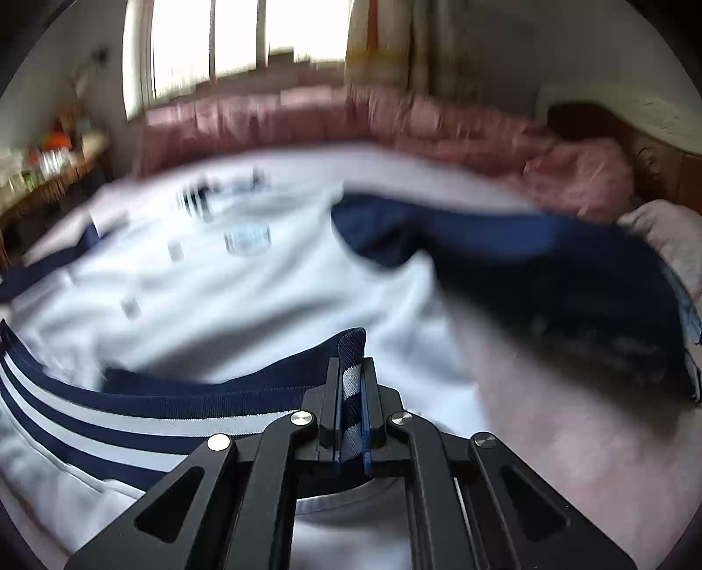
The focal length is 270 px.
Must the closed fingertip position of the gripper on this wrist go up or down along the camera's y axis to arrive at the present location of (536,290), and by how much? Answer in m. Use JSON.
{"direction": "up", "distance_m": 0.040}

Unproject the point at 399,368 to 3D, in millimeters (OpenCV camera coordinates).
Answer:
(30, 45, 161)

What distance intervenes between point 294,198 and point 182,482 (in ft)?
1.424

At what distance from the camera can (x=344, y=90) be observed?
0.879 metres

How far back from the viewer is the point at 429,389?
0.150m

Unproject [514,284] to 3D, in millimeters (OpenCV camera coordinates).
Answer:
(125, -8, 177)

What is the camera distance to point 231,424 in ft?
0.361

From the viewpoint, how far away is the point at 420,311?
0.192m

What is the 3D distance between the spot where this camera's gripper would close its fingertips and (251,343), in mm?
88

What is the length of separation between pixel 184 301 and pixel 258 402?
16.1cm

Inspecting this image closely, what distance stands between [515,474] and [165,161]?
3.649 feet

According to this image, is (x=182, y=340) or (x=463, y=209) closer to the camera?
(x=182, y=340)

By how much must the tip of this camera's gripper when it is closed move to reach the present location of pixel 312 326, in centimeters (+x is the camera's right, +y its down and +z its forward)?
(-2.9, -1.3, 7.0)

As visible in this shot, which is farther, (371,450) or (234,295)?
(234,295)

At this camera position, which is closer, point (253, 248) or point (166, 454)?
point (166, 454)

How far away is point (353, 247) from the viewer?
0.993ft

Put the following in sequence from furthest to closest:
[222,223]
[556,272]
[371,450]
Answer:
1. [222,223]
2. [556,272]
3. [371,450]

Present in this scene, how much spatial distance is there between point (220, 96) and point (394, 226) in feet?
4.013

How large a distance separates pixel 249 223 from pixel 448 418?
0.344 m

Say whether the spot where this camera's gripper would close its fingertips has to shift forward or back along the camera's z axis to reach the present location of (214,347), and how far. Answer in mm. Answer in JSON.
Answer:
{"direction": "forward", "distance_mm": 42}

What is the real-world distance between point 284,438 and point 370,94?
100.5 centimetres

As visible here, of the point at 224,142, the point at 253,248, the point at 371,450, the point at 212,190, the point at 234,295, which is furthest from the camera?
the point at 224,142

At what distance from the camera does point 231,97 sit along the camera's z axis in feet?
2.969

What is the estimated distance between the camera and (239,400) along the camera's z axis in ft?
0.394

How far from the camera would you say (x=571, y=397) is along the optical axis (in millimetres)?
138

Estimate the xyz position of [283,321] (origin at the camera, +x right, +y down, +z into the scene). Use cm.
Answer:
(-5.0, 2.0, 20.1)

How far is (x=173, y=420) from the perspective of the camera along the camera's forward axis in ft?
0.352
